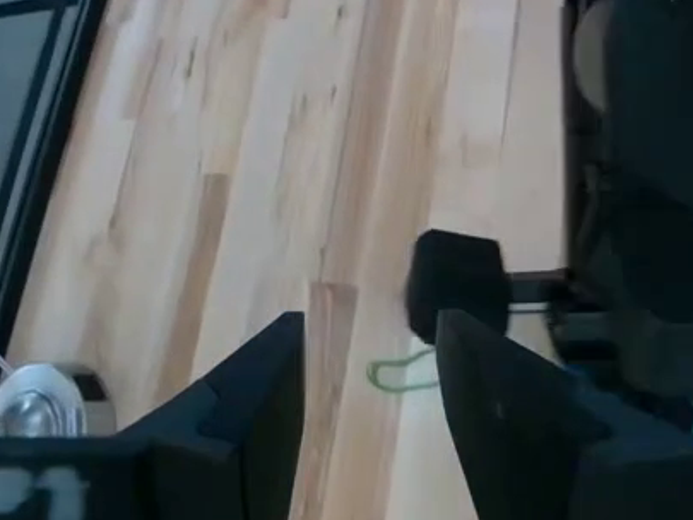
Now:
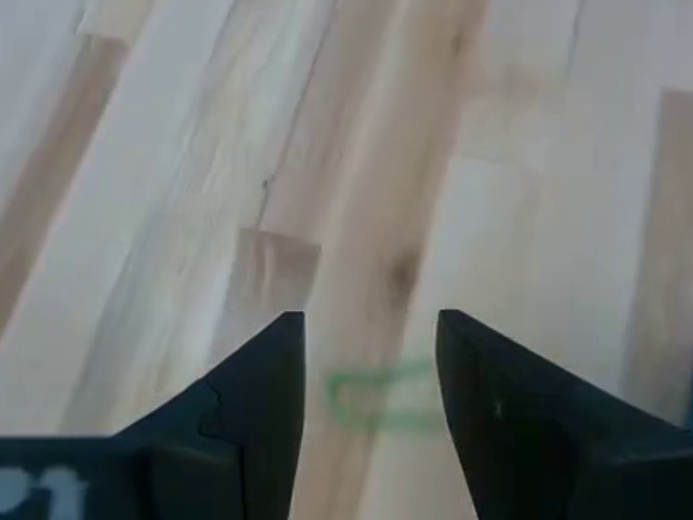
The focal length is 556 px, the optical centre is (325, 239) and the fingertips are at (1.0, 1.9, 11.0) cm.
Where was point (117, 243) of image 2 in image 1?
[242, 304]
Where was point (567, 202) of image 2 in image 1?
[508, 231]
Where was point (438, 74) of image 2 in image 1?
[417, 155]
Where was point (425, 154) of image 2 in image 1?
[414, 213]
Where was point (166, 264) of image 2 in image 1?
[272, 311]
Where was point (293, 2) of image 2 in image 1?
[323, 123]
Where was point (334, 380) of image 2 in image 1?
[374, 367]
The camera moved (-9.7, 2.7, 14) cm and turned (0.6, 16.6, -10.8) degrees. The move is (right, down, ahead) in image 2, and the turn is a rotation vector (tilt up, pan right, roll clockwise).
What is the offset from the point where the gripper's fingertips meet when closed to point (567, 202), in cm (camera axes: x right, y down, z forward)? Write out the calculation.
Same point in image 1: (508, 231)
Lens distortion: small
Corrected for the turn = (508, 231) rotated by (-0.6, -16.6, 10.8) degrees = (339, 255)
Parallax in x = 339 - 567 = -228 px
Pixels from centre = 339 - 325 = 14 px
Depth = (focal length * move right - pixels from centre * move ahead) / parallax = (556 * (-9.7) - 14 * 14) / (-228) = (-5393.2 - 196) / (-228) = -5589.2 / (-228) = 24.5 cm
Right of the camera = (x - centre x) * depth / focal length = (567 - 325) * 24.5 / 556 = 10.7 cm
Down from the camera = (y - centre y) * depth / focal length = (202 - 239) * 24.5 / 556 = -1.6 cm
From the fingertips = (right, down, depth) - fingertips = (10.7, -1.6, 24.5) - (1.0, 1.9, 11.0) = (9.7, -3.5, 13.5) cm
Between the fingers? no
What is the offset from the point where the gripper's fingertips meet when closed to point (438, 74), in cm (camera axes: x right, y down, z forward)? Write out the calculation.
Same point in image 1: (417, 155)
Lens distortion: small
Corrected for the turn = (417, 155) rotated by (-0.6, -16.6, 10.8) degrees = (269, 165)
Parallax in x = 269 - 438 = -169 px
Pixels from centre = 269 - 325 = -56 px
Depth = (focal length * move right - pixels from centre * move ahead) / parallax = (556 * (-9.7) - (-56) * 14) / (-169) = (-5393.2 - (-784)) / (-169) = -4609.2 / (-169) = 27.3 cm
Right of the camera = (x - centre x) * depth / focal length = (438 - 325) * 27.3 / 556 = 5.5 cm
Down from the camera = (y - centre y) * depth / focal length = (74 - 239) * 27.3 / 556 = -8.1 cm
From the fingertips = (right, down, depth) - fingertips = (5.5, -8.1, 27.3) - (1.0, 1.9, 11.0) = (4.5, -10.0, 16.3) cm
Between the fingers? no
